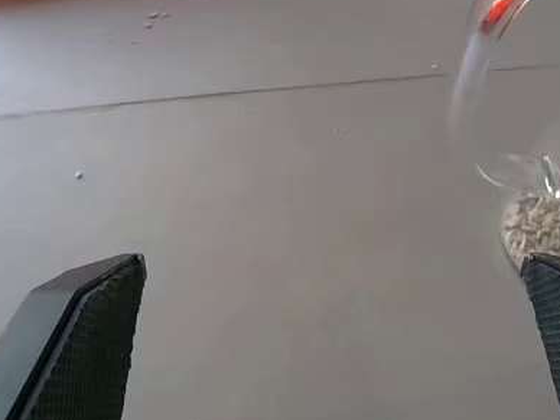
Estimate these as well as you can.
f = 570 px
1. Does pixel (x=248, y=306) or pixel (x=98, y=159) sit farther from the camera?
Pixel (x=98, y=159).
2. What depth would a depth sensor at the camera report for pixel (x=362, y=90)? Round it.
Roughly 22 centimetres.
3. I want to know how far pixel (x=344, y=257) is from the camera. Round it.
Roughly 16 centimetres.
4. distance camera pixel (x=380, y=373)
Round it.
Roughly 14 centimetres.
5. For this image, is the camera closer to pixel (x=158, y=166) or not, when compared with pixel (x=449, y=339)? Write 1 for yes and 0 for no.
0
